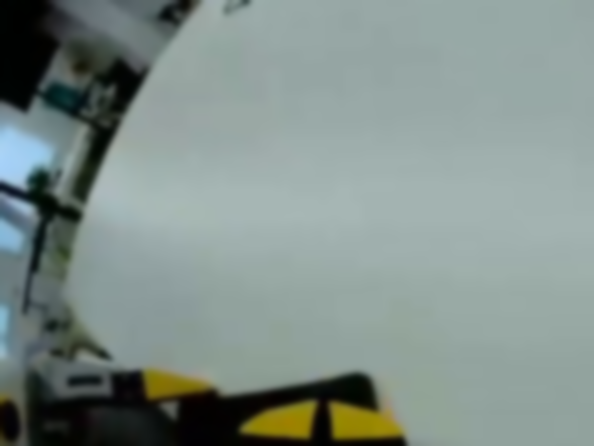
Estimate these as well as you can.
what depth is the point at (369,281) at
0.146 m.

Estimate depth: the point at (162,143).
0.415 m.

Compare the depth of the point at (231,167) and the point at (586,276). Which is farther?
The point at (231,167).

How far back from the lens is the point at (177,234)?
0.283 m.

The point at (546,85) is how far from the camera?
0.118 m.

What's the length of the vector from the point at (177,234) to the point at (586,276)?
0.302 m.

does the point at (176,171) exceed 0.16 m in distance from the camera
Yes.

